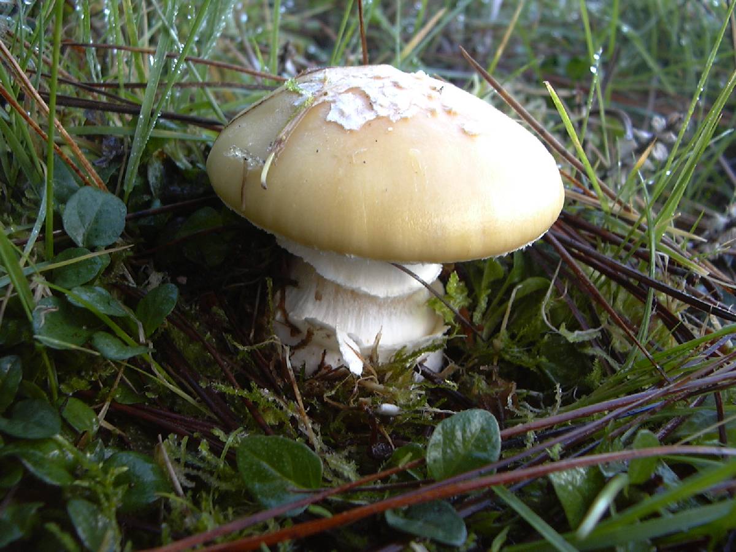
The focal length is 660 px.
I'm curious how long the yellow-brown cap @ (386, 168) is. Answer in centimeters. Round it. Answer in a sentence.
The maximum extent of the yellow-brown cap @ (386, 168) is roughly 7cm.
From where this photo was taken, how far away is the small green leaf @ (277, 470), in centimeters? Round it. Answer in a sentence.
Along the camera's viewing axis, the small green leaf @ (277, 470) is 12cm out.
